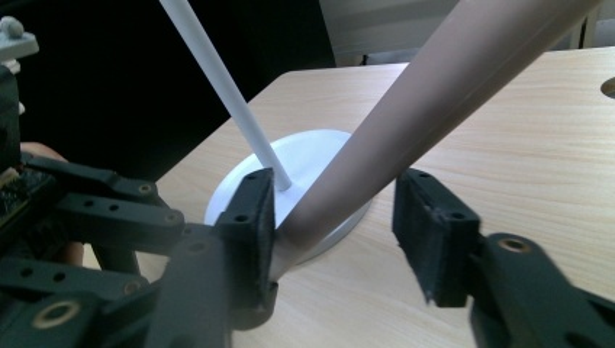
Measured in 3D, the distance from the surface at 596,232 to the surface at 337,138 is 254 mm.
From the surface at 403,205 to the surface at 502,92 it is 339 mm.
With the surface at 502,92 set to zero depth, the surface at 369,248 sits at -89 mm.
